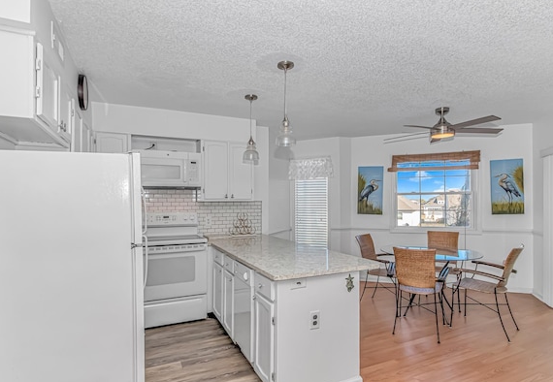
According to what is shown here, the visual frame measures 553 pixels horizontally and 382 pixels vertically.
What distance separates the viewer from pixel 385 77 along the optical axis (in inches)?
112

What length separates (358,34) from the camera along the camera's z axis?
210 centimetres

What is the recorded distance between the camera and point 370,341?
3095 millimetres

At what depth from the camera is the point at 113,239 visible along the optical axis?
5.82ft

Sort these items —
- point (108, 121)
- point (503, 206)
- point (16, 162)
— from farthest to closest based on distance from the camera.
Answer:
1. point (503, 206)
2. point (108, 121)
3. point (16, 162)

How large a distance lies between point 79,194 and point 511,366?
3363 mm

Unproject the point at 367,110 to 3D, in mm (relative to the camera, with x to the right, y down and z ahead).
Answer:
(1109, -987, 3907)

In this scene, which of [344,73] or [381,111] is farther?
[381,111]

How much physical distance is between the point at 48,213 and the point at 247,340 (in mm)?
1712

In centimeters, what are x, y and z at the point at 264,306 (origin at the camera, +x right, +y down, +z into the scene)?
(-8, 81, 226)

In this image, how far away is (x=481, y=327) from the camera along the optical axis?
3.38 metres

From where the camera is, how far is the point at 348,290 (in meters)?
2.31

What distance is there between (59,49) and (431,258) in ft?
11.1

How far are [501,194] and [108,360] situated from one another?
5.18m

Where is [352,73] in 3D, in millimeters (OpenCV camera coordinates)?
(659, -1016, 2766)

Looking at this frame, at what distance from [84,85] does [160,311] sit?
234 cm

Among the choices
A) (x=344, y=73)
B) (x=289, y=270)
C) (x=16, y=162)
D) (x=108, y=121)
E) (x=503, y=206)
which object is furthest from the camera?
(x=503, y=206)

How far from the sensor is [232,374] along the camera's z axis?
2.55 m

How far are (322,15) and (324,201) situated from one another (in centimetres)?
402

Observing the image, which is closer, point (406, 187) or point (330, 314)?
point (330, 314)

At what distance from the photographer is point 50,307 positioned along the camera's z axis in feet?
5.40

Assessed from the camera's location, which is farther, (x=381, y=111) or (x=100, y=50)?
(x=381, y=111)

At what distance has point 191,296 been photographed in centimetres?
365
